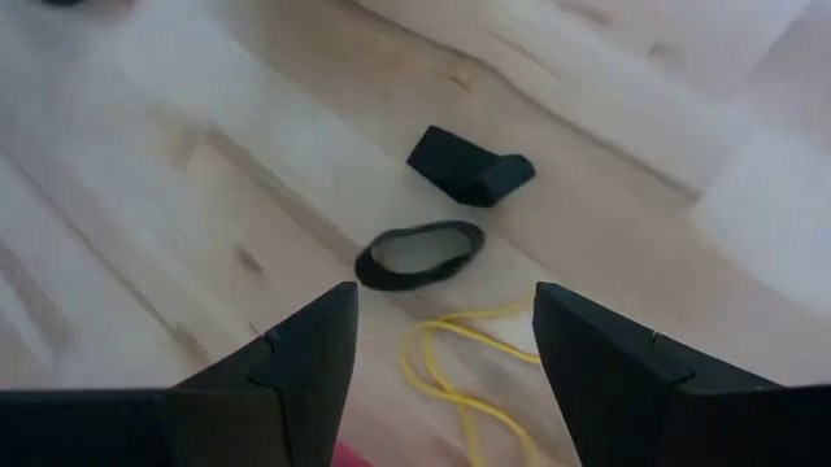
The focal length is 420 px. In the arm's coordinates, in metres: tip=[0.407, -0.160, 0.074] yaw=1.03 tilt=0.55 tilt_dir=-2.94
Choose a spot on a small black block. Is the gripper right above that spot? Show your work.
Small black block: pixel (469, 165)
Spot straight below the gripper: (507, 281)
Offset right in the image ≈ -0.013 m
Offset up in the image ≈ 0.048 m
Image right, in the arm's axes = (cos(yaw), sin(yaw)) = (cos(1.03), sin(1.03)) = (0.515, 0.857)
Image up, in the arm's axes = (-sin(yaw), cos(yaw)) = (-0.857, 0.515)
Move = offset right · image right + offset up · image up = -0.013 · (0.515, 0.857) + 0.048 · (-0.857, 0.515) = (-0.048, 0.014) m
New position = tip + move = (0.407, -0.160) + (-0.048, 0.014) = (0.359, -0.146) m
Length of the move = √((-0.048)² + 0.014²) = 0.050 m
Lined up (within 0.02 m)? 0.050 ≥ 0.02, so no
